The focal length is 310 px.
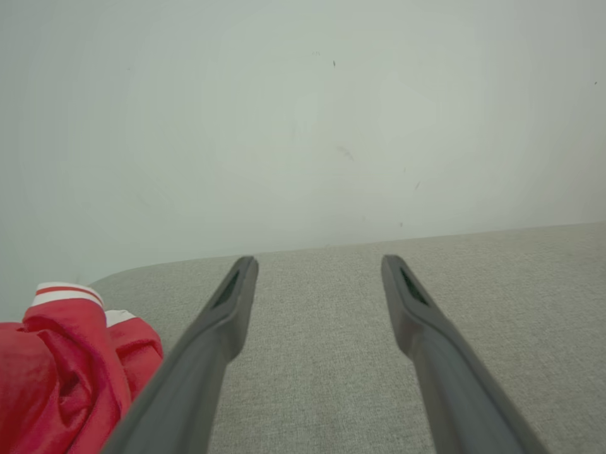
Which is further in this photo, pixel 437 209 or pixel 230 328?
pixel 437 209

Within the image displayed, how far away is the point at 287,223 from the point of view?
2.273ft

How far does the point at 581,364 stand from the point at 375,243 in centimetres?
27.0

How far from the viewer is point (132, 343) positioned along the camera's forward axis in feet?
0.78

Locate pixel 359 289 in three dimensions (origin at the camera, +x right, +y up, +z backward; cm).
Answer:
(6.1, -6.7, -32.7)

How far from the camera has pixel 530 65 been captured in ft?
1.96

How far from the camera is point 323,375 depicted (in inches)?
9.14

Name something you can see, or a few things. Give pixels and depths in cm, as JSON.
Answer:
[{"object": "pale wall", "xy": [312, 114], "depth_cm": 60.8}, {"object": "crumpled red garment", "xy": [21, 379], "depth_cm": 13.4}]

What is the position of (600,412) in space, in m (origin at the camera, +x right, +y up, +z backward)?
(0.198, -0.124, -0.185)

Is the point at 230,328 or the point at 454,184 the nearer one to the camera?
the point at 230,328

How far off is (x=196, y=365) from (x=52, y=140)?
72.1 centimetres

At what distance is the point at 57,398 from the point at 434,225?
73.0cm

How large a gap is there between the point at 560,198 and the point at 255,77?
0.76 m

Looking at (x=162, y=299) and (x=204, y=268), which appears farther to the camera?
(x=204, y=268)

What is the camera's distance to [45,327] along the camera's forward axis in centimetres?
18.6

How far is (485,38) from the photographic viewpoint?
575 millimetres

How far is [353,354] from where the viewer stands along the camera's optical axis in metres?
0.25

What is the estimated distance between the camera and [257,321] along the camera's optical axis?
29.6cm
